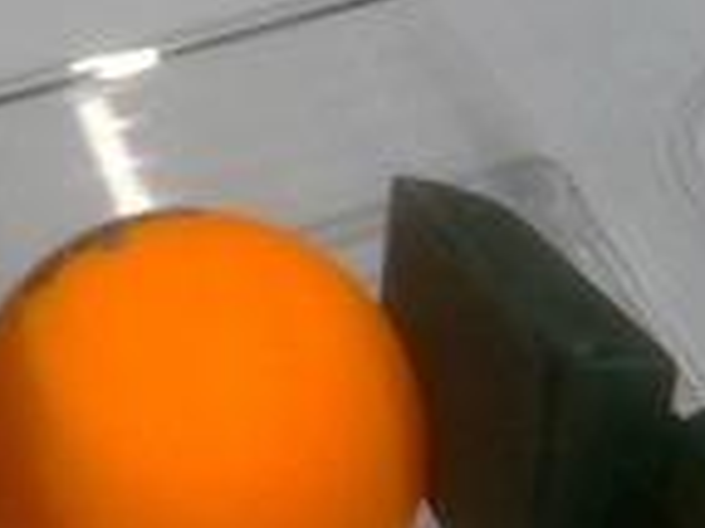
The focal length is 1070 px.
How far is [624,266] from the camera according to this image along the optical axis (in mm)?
243

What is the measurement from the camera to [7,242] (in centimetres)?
21.5

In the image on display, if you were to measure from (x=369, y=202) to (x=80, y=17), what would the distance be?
85mm

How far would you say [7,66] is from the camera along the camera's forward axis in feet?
0.789

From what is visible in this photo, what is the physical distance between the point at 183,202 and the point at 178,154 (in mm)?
13

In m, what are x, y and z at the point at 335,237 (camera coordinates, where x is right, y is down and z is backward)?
(-0.005, -0.006, -0.233)

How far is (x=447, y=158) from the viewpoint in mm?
247

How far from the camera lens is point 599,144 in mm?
242

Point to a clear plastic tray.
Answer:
(565, 41)

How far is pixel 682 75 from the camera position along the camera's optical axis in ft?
0.700

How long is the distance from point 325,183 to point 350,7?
0.228ft

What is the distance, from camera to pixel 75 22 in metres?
0.251

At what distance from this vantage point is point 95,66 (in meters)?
0.157

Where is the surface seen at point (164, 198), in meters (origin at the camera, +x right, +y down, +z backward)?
(-0.040, -0.014, -0.228)
